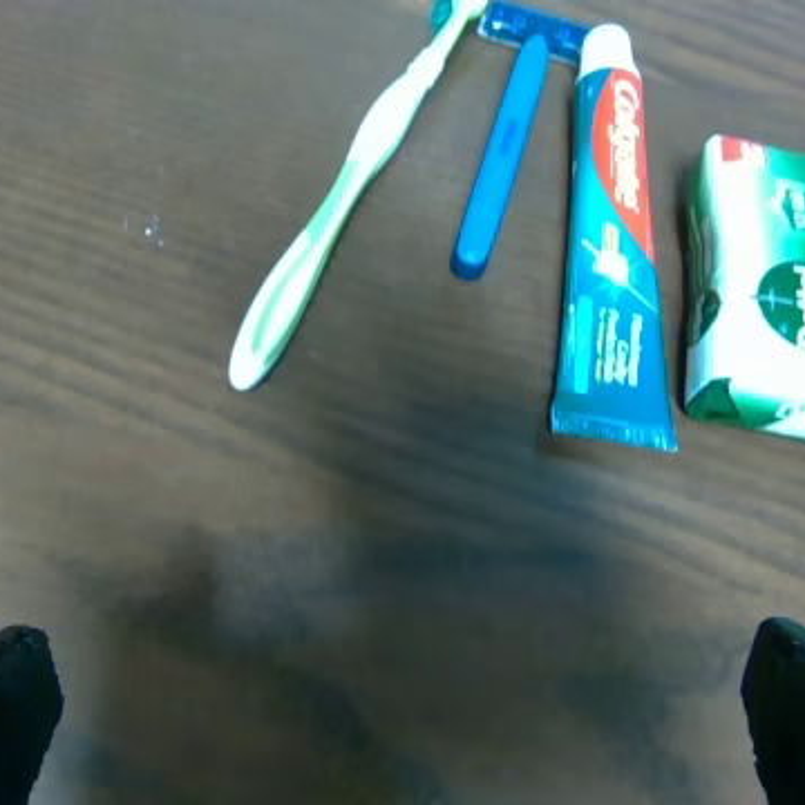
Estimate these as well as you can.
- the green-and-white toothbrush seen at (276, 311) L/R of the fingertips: left
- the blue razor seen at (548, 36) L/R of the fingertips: right
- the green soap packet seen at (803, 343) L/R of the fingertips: right
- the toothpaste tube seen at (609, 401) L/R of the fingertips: right
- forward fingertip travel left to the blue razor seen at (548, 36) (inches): 8.2
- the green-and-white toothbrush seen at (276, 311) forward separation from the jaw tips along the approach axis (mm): 110
